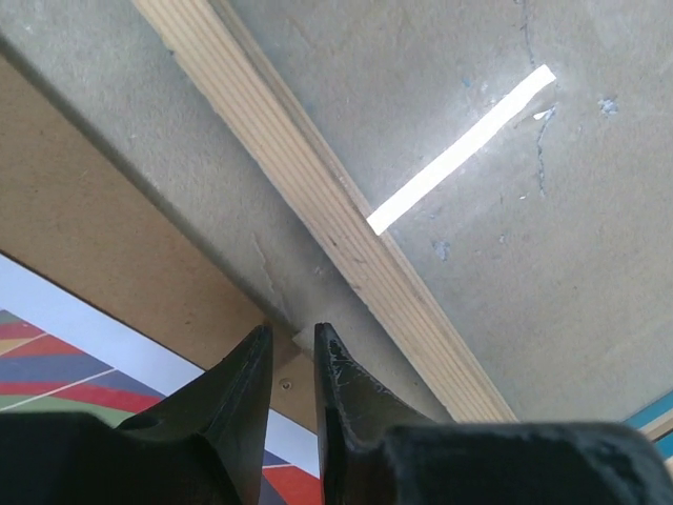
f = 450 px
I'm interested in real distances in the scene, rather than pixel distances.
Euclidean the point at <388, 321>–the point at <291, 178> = 5.9 centimetres
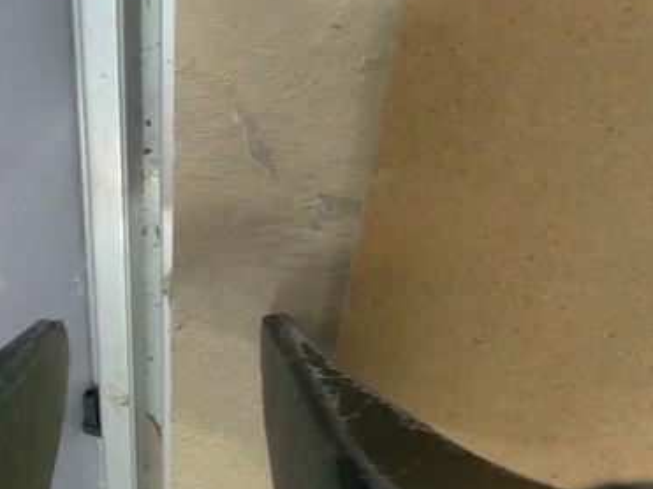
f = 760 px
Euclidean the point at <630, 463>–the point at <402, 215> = 6.1 centimetres
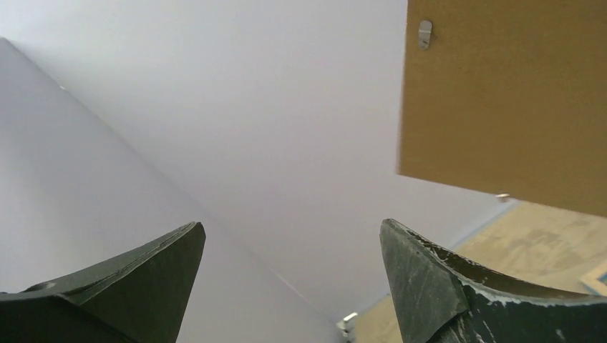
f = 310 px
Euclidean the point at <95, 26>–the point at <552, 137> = 70.6 centimetres
